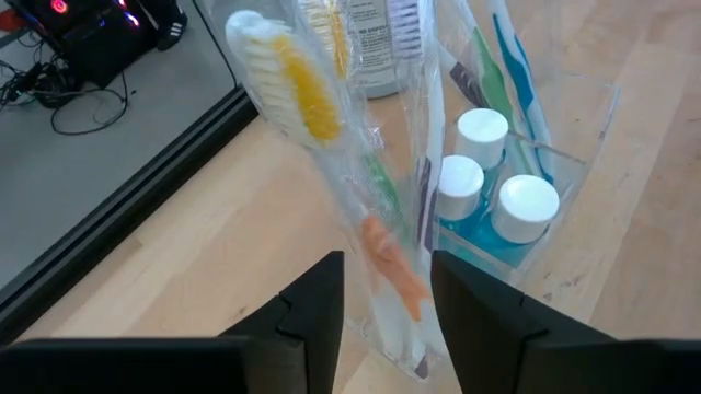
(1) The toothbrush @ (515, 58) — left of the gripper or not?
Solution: no
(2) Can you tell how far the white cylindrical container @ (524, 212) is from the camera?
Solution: 13.7 cm
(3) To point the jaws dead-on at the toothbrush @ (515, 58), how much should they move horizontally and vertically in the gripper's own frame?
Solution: right: 6.5 cm, then up: 6.2 cm
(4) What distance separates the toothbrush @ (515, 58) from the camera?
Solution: 16.3 cm
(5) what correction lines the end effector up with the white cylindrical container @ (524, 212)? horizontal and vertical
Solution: right: 5.6 cm, then up: 0.4 cm
